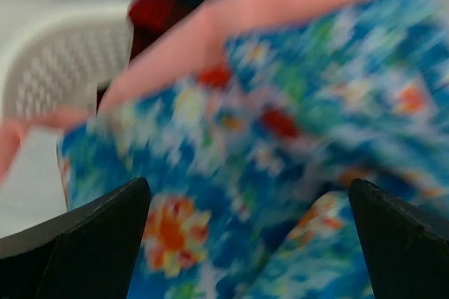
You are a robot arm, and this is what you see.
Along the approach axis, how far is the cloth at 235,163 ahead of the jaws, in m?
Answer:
around 0.037m
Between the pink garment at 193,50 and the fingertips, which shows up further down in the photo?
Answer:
the fingertips
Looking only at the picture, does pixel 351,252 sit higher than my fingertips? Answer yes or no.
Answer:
no
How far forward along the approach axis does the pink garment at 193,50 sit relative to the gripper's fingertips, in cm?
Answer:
around 11.0cm
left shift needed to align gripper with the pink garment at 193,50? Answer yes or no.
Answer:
yes
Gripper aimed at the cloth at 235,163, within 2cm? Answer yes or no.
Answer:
no
